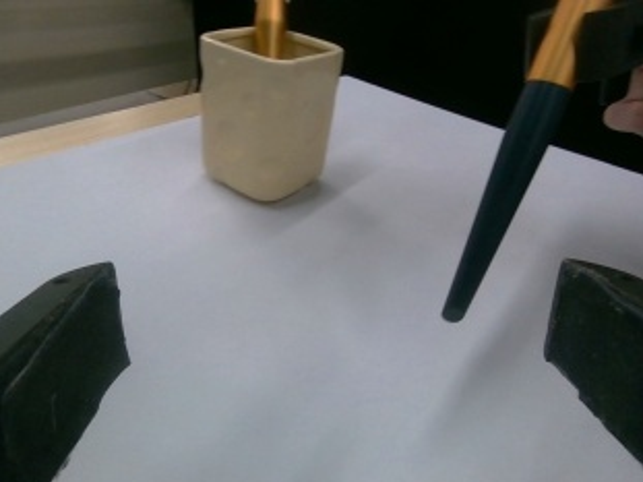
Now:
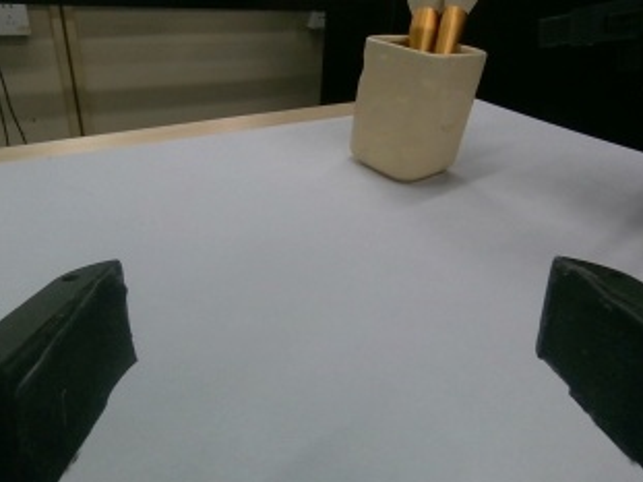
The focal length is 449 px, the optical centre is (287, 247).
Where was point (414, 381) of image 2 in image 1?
out of view
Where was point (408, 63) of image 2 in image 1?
[251, 70]
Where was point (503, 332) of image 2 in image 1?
[376, 411]
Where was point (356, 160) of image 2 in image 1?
[213, 178]
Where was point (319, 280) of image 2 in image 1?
[157, 376]
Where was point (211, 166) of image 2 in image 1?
[27, 210]
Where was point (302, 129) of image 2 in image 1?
[151, 137]
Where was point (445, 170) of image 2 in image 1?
[314, 179]
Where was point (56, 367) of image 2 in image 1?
on the gripper
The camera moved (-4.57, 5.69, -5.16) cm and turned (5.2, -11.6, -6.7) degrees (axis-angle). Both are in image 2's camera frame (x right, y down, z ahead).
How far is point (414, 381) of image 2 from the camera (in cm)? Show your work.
Same point in image 1: out of view, so can't triangulate
Depth by eye: about 21.1 cm
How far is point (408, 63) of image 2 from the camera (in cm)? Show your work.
Same point in image 1: (251, 70)
Lens distortion: small
With the camera's turn undone = (251, 70) rotated by (-5.2, 11.6, 6.7) degrees = (360, 117)
Shift in y = 117 - 63 = 54 px
Pixels from centre = 117 - 247 = -130 px
Depth = (focal length * move down - pixels from centre * move ahead) / shift = (449 * 5.69 - (-130) * (-5.16)) / 54 = (2554.81 - 670.8) / 54 = 1884.01 / 54 = 34.9 cm
